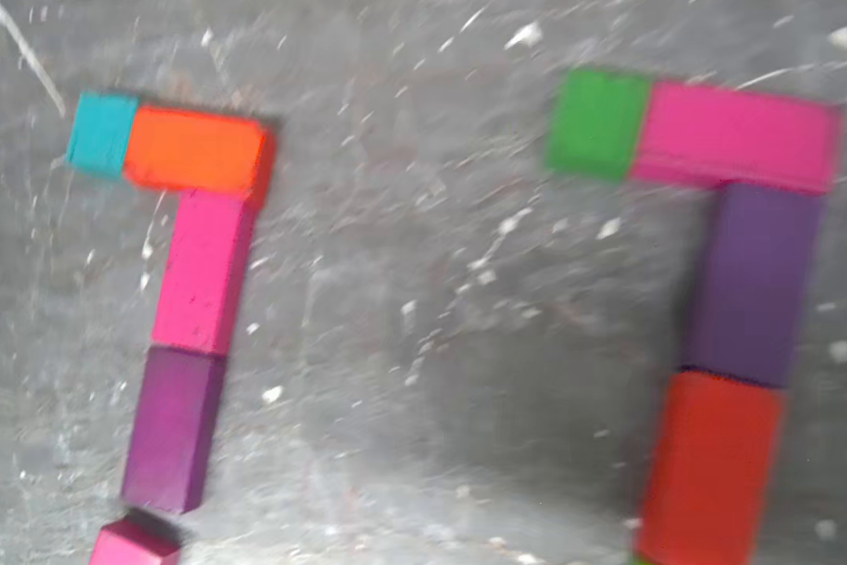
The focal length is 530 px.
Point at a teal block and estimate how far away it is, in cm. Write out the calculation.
Location: (107, 111)
Opposite edges: (91, 173), (111, 93)
Size in the image = √((111 - 91)² + (173 - 93)²) = 82 px
Real size ≈ 3.3 cm
Depth = focal length × real size / size in the image = 530 × 3.3 / 82 = 21.3 cm
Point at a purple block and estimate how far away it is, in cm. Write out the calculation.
Location: (761, 245)
Opposite edges: (733, 377), (772, 188)
Size in the image = √((772 - 733)² + (377 - 188)²) = 193 px
Real size ≈ 6.0 cm
Depth = focal length × real size / size in the image = 530 × 6.0 / 193 = 16.5 cm
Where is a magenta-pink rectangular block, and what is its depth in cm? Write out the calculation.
Location: (714, 136)
Opposite edges: (732, 181), (744, 91)
Size in the image = √((744 - 732)² + (181 - 91)²) = 91 px
Real size ≈ 2.9 cm
Depth = focal length × real size / size in the image = 530 × 2.9 / 91 = 16.9 cm
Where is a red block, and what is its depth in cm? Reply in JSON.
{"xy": [714, 450], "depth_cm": 17.2}
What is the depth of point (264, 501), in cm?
21.6
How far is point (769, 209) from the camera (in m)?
0.174
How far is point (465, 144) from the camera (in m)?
0.210
